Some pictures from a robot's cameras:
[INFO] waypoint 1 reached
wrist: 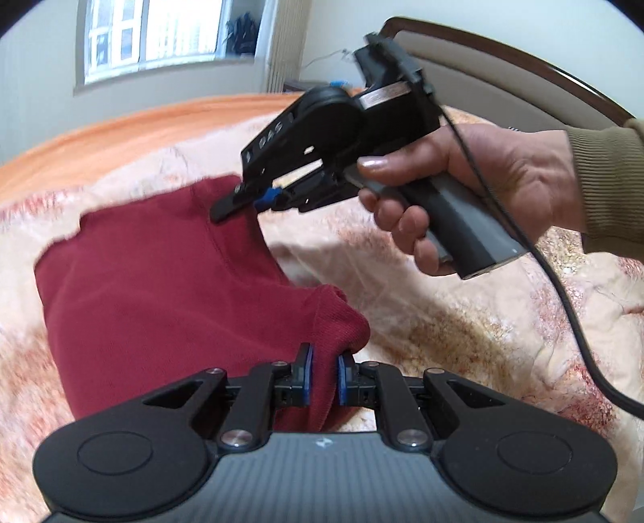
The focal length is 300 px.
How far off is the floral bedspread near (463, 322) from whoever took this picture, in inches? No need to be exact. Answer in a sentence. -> The floral bedspread near (463, 322) appears at a camera distance of 10 inches.
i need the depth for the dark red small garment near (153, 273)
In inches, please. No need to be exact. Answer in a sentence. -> Along the camera's viewing axis, the dark red small garment near (153, 273) is 8 inches out.
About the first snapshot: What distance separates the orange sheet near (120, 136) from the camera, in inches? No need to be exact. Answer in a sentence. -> Along the camera's viewing axis, the orange sheet near (120, 136) is 28 inches out.
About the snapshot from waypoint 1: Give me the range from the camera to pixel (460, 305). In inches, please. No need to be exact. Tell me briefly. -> The distance between the lens and pixel (460, 305) is 11 inches.
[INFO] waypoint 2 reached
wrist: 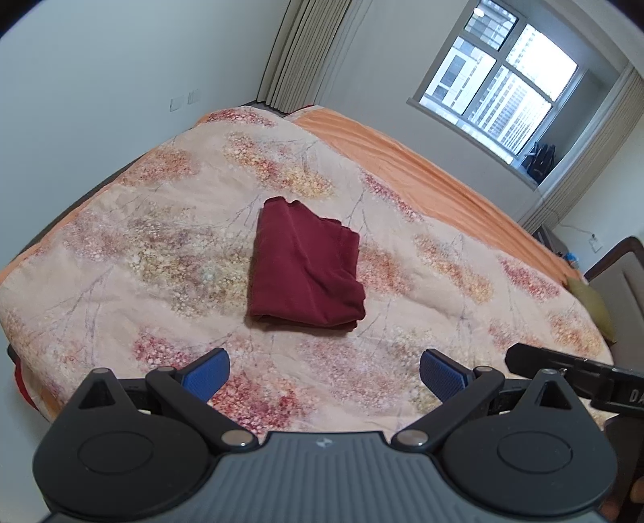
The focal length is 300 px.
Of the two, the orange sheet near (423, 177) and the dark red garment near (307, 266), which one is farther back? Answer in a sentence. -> Of the orange sheet near (423, 177) and the dark red garment near (307, 266), the one with the larger depth is the orange sheet.
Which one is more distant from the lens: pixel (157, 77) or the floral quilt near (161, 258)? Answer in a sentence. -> Comparing how far pixel (157, 77) and the floral quilt near (161, 258) are from the camera, the farther is pixel (157, 77).
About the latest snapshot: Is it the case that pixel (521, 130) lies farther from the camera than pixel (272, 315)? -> yes
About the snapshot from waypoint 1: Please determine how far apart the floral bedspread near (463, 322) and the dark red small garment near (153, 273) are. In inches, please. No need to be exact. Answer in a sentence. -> The estimated distance from the dark red small garment near (153, 273) to the floral bedspread near (463, 322) is 11 inches.
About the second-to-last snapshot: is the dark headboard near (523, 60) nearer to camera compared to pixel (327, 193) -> no
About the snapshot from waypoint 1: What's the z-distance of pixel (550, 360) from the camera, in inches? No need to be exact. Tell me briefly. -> The picture puts pixel (550, 360) at a depth of 10 inches.
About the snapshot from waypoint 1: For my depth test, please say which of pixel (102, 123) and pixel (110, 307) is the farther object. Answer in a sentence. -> Between pixel (102, 123) and pixel (110, 307), the more distant from the lens is pixel (102, 123).
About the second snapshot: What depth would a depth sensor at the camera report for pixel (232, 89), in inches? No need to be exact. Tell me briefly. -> The picture puts pixel (232, 89) at a depth of 78 inches.
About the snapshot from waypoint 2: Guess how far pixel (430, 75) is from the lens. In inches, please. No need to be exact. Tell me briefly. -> Measured from the camera, pixel (430, 75) is 79 inches away.
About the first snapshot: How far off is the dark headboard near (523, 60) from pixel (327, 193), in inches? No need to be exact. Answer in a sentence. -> Pixel (327, 193) and the dark headboard near (523, 60) sit about 56 inches from each other.
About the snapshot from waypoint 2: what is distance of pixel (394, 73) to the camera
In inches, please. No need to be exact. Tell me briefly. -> Pixel (394, 73) appears at a camera distance of 81 inches.
